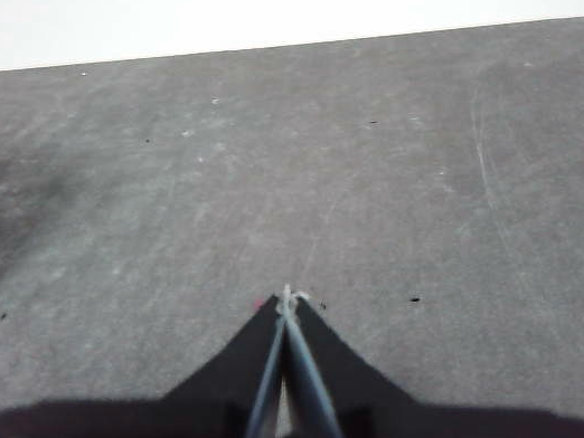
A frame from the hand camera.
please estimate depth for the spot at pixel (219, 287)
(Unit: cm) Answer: 31.2 centimetres
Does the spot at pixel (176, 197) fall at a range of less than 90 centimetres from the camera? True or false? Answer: true
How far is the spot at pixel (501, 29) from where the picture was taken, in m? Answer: 0.679 metres
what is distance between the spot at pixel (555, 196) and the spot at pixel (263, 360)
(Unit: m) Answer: 0.328 metres
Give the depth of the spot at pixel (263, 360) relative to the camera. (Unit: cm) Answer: 9.2 centimetres
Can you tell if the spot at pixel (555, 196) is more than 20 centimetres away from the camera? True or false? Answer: true
